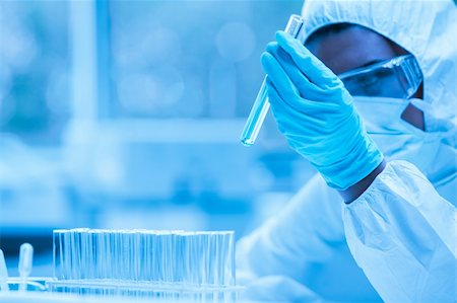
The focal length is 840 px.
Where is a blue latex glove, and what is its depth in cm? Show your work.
Location: (318, 115)
Opposite edges: (273, 44), (358, 179)
Size in pixels = sqrt((358 - 273)^2 + (179 - 44)^2) = 160 px
Actual size ≈ 17.8 cm
Distance from the camera = focal length * actual size / size in pixels = 840 * 17.8 / 160 = 93.5 cm
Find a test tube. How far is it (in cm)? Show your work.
Location: (263, 94)
Opposite edges: (245, 145), (298, 15)
Size in pixels = sqrt((298 - 245)^2 + (145 - 15)^2) = 140 px
Actual size ≈ 15.8 cm
Distance from the camera = focal length * actual size / size in pixels = 840 * 15.8 / 140 = 94.8 cm
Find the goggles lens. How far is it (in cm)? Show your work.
Location: (385, 78)
Opposite edges: (344, 83), (421, 74)
Size in pixels = sqrt((421 - 344)^2 + (83 - 74)^2) = 78 px
Actual size ≈ 10.2 cm
Distance from the camera = focal length * actual size / size in pixels = 840 * 10.2 / 78 = 109.8 cm
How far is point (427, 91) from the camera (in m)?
1.111
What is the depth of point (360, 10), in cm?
111.2
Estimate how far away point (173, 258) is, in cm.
90.6
